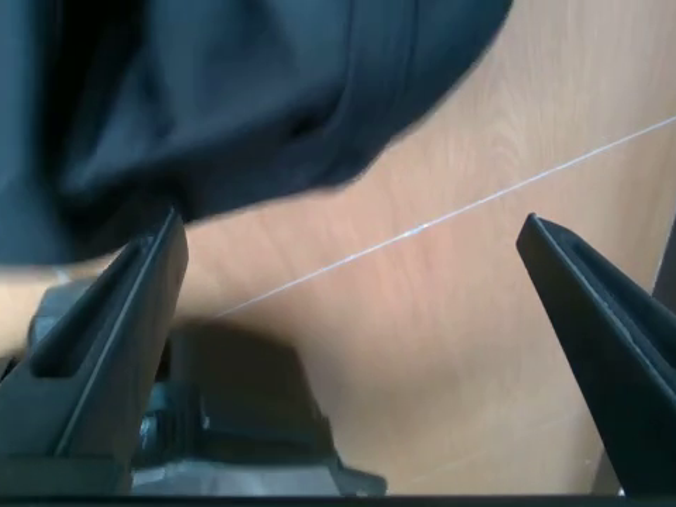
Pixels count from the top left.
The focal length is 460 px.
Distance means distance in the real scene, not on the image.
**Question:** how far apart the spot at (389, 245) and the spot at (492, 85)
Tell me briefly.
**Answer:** 8.5 inches

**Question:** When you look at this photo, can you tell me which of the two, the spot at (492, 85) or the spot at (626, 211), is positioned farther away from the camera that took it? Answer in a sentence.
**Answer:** I think the spot at (626, 211).

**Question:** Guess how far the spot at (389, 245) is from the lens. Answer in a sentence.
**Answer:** The spot at (389, 245) sits about 22.7 inches away.

